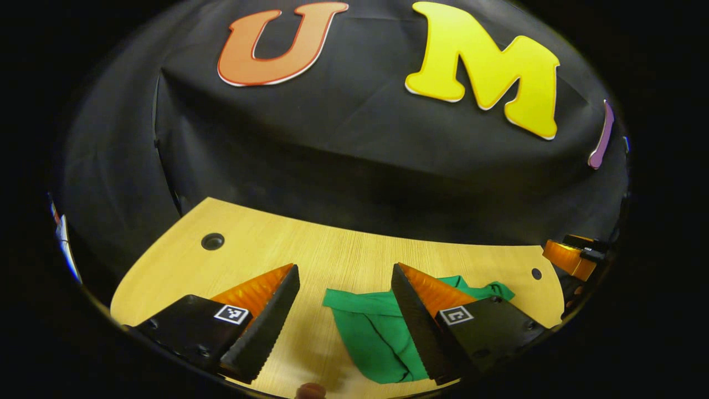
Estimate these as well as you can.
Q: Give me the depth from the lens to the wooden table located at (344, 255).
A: approx. 339mm
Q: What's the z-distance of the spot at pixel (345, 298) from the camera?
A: approx. 251mm
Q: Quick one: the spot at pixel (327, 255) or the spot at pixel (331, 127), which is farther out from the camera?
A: the spot at pixel (327, 255)
